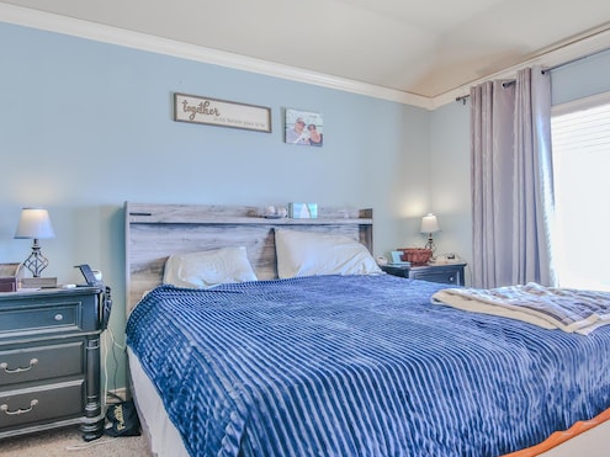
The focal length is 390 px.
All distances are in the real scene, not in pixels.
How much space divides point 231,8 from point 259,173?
1.25m

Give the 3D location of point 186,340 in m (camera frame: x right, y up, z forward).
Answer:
(-0.41, -0.39, 1.33)

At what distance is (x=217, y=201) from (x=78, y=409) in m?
1.67

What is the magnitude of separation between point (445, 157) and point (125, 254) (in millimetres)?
3301

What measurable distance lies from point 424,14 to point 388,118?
1112 millimetres

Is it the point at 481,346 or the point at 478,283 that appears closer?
the point at 481,346

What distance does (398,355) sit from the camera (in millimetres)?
1083

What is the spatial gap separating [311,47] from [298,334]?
272 cm

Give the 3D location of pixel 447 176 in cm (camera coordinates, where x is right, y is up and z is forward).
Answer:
(152, 55, 417)

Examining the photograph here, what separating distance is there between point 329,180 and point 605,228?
219cm

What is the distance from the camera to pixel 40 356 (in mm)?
1980

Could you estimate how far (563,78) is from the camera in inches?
125

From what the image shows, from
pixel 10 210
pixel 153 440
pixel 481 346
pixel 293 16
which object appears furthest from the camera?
pixel 293 16

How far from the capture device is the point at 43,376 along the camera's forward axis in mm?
1984

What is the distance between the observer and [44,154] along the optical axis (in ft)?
8.27

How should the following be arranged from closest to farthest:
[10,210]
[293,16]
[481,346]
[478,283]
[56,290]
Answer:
[481,346] → [56,290] → [10,210] → [293,16] → [478,283]

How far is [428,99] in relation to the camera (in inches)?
171

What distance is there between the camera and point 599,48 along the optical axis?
2937 millimetres

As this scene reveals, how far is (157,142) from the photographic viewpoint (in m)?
2.88

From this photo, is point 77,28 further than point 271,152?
No

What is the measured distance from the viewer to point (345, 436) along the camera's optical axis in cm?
87

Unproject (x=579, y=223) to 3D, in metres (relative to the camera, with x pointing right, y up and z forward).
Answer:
(2.17, 0.04, 3.12)

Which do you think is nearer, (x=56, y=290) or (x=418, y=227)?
(x=56, y=290)
